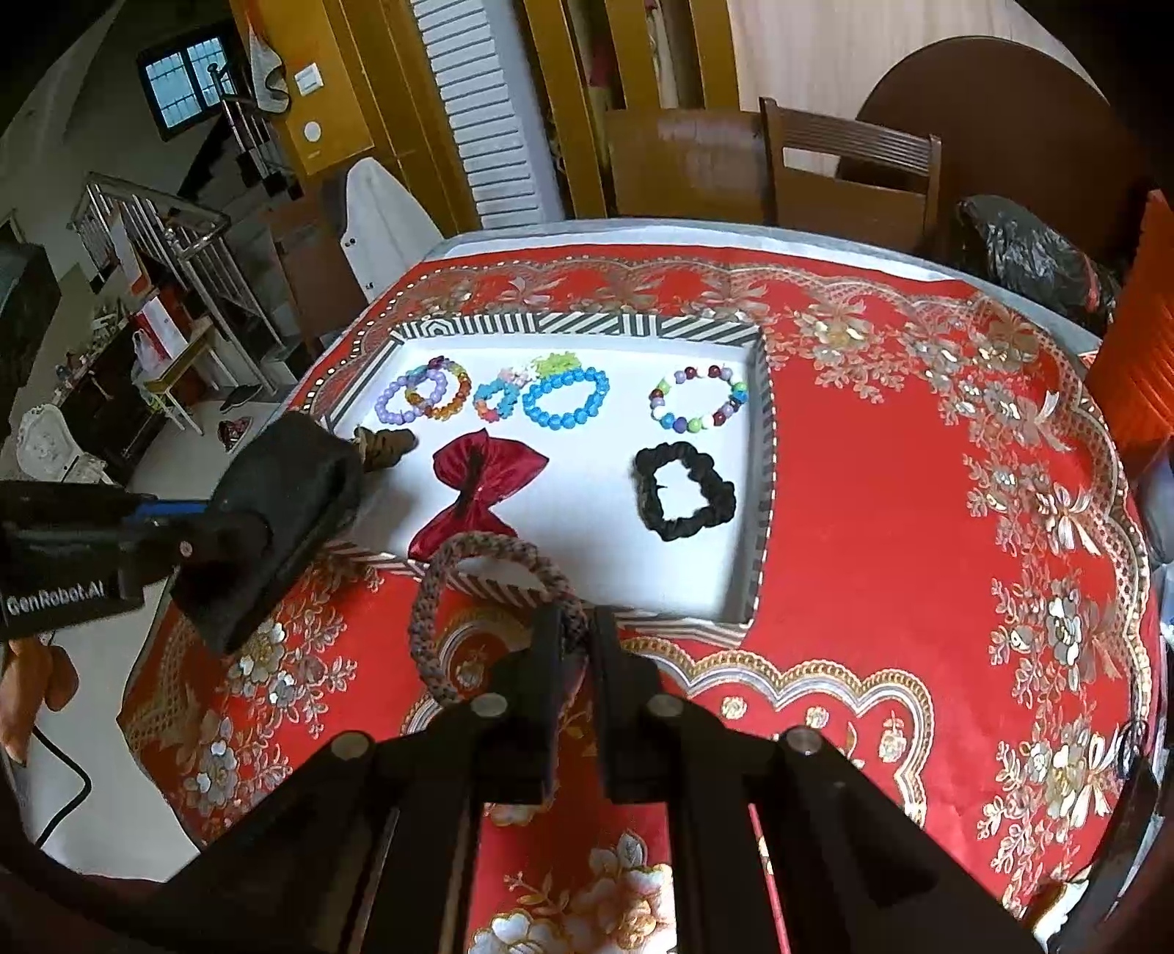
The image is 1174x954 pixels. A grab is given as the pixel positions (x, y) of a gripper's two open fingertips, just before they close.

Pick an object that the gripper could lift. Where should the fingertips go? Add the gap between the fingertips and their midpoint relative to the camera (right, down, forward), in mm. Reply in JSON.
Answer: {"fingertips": [[664, 439], [703, 553]], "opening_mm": 87, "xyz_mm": [69, -6, 262]}

